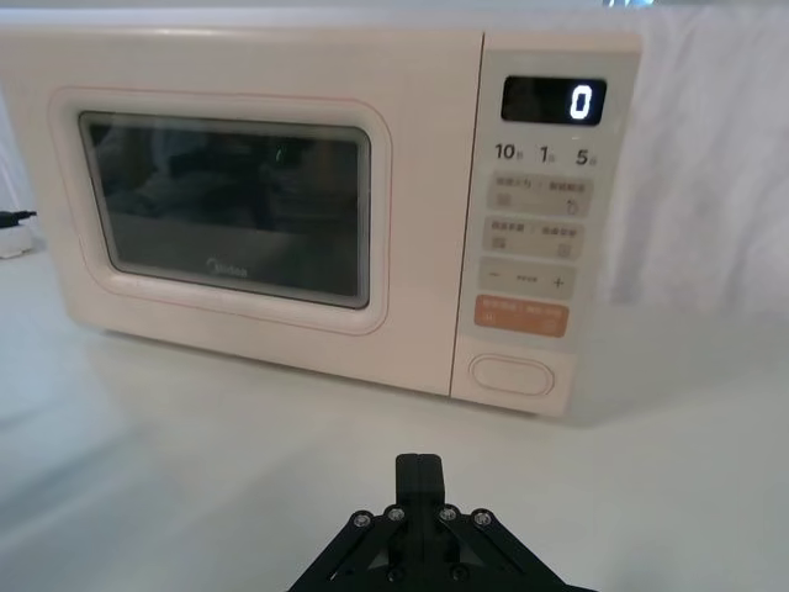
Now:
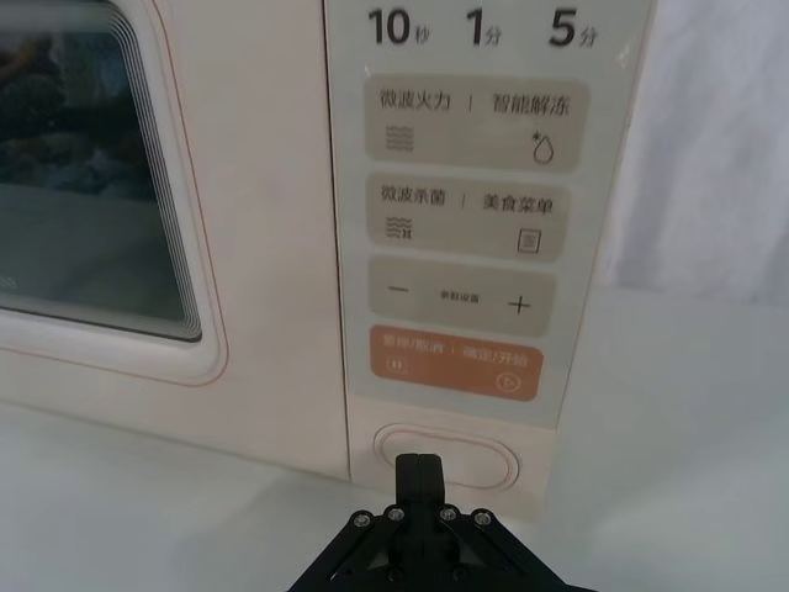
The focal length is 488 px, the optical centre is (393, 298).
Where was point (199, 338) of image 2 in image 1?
[366, 306]
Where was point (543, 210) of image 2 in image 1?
[571, 235]
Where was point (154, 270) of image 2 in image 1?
[346, 265]
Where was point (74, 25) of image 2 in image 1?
[338, 139]
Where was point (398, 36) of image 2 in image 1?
[508, 155]
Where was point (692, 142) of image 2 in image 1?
[663, 196]
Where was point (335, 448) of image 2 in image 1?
[443, 373]
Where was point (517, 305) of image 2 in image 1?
[557, 283]
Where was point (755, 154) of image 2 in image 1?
[708, 206]
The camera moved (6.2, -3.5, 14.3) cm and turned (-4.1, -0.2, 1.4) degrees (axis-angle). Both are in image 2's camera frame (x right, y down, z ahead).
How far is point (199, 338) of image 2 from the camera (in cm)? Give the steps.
Match in image 1: (366, 306)
Lens distortion: small
With the camera's turn undone = (366, 306) rotated by (4.1, 0.2, -1.4) degrees = (367, 272)
Disparity in x = 367 - 199 = 168 px
Pixels from centre = 367 - 393 = -26 px
Depth = (focal length × move right - pixels from centre × move ahead) / disparity = (488 × 6.2 - (-26) × 14.3) / 168 = (3025.6 - (-371.8)) / 168 = 3397.4 / 168 = 20.2 cm
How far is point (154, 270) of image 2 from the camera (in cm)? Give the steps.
Match in image 1: (346, 265)
Lens distortion: small
With the camera's turn undone = (346, 265) rotated by (4.1, 0.2, -1.4) degrees = (346, 231)
Disparity in x = 346 - 154 = 192 px
Pixels from centre = 346 - 393 = -47 px
Depth = (focal length × move right - pixels from centre × move ahead) / disparity = (488 × 6.2 - (-47) × 14.3) / 192 = (3025.6 - (-672.1)) / 192 = 3697.7 / 192 = 19.3 cm
